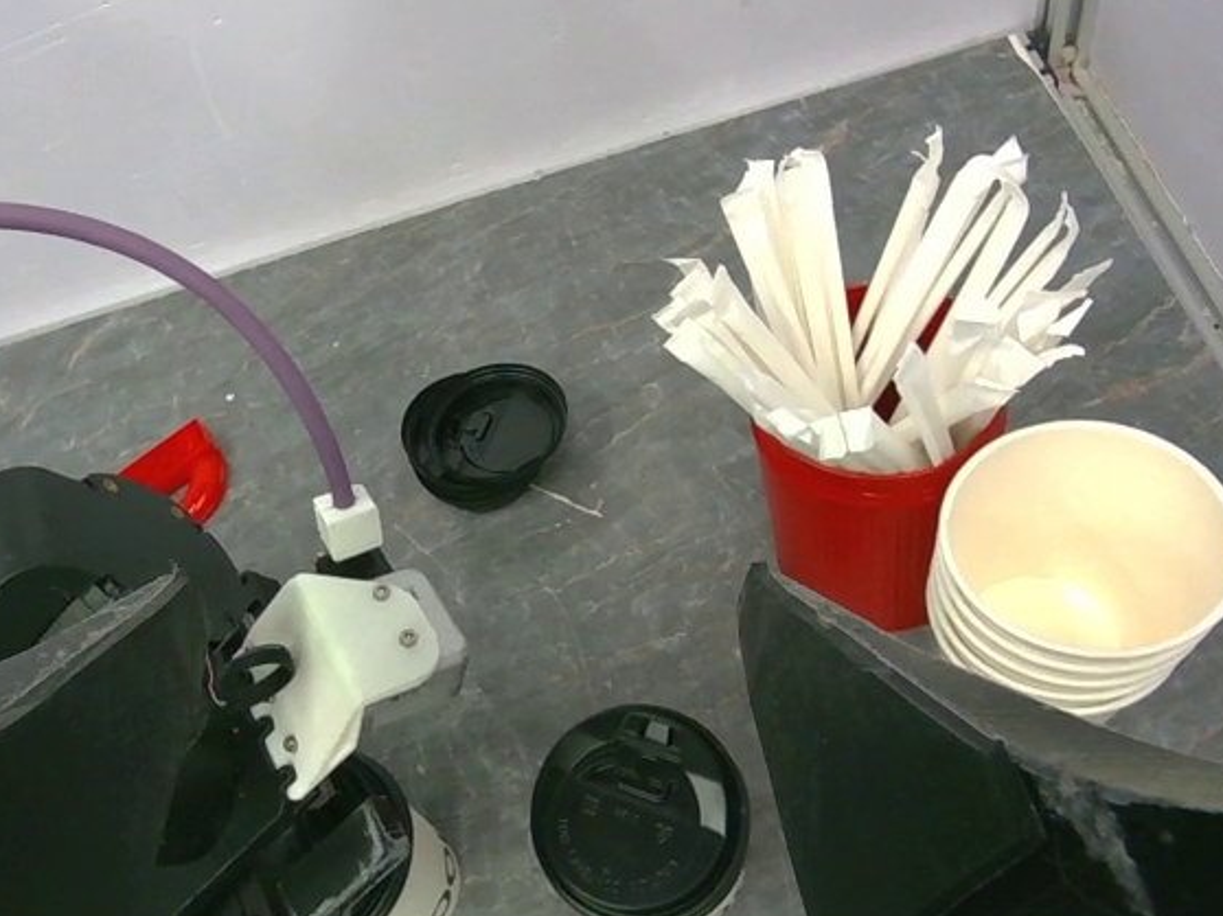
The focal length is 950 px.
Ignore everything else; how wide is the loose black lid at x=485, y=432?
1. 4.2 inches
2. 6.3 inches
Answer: 1. 4.2 inches
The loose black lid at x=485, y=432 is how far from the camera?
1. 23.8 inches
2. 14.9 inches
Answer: 1. 23.8 inches
